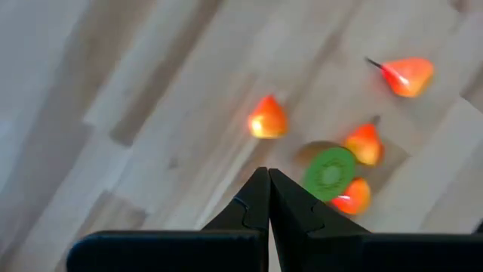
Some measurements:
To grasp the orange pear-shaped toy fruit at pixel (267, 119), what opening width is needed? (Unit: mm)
29 millimeters
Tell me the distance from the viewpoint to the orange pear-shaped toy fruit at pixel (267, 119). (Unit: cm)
18.6 centimeters
